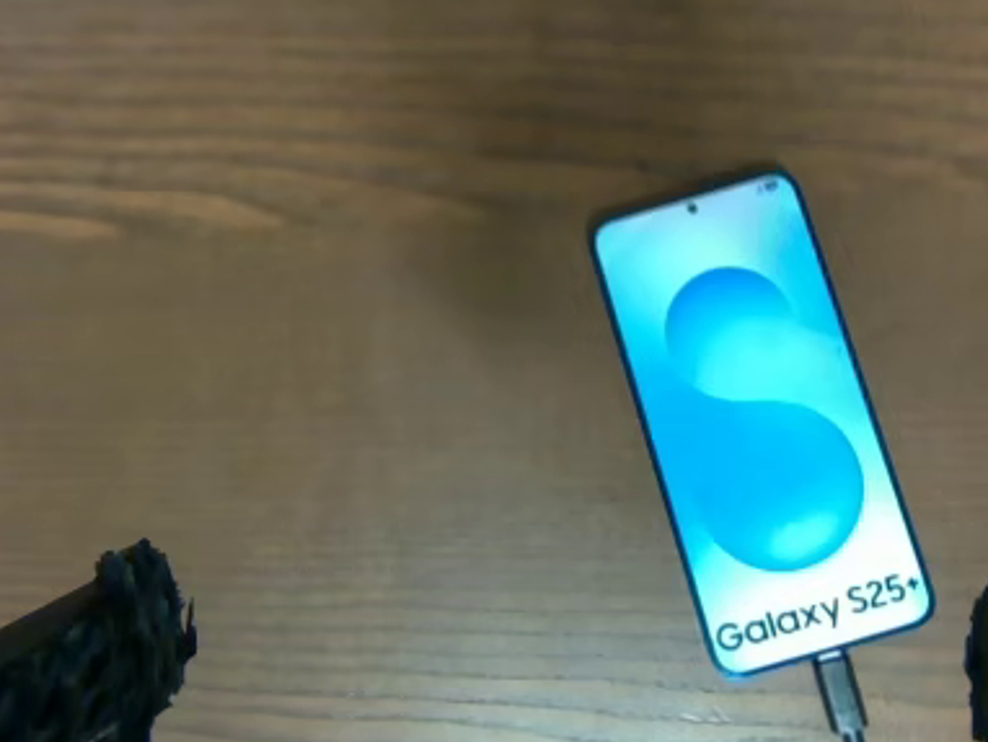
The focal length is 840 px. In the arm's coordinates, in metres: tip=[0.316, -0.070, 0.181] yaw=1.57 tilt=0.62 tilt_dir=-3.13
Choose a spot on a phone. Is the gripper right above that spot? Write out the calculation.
Phone: at (743, 376)
Where the gripper would land: (576, 519)
Error right in the picture ≈ 0.056 m
Error up in the picture ≈ 0.048 m
Picture right, in the arm's axes = (cos(yaw), sin(yaw)) = (cos(1.57), sin(1.57)) = (0.001, 1.000)
Picture up, in the arm's axes = (-sin(yaw), cos(yaw)) = (-1.000, 0.001)
Move = error right × picture right + error up × picture up = 0.056 × (0.001, 1.000) + 0.048 × (-1.000, 0.001) = (-0.048, 0.056) m
Goal = tip + move = (0.316, -0.070) + (-0.048, 0.056) = (0.268, -0.014) m
Length of the move = √((-0.048)² + 0.056²) = 0.074 m
Lined up (within 0.02 m)? 0.074 ≥ 0.02, so no
